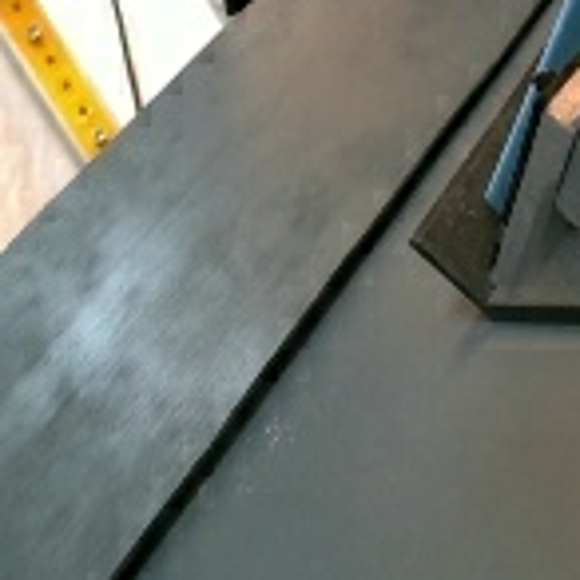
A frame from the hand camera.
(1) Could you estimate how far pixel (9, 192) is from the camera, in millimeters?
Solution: 539 mm
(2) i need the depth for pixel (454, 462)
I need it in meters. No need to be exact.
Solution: 0.23 m
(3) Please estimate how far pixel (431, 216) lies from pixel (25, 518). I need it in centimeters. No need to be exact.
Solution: 26 cm
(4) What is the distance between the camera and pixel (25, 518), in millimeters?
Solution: 363 mm
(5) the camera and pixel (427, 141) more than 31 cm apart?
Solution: yes
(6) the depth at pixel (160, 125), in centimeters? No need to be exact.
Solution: 48 cm
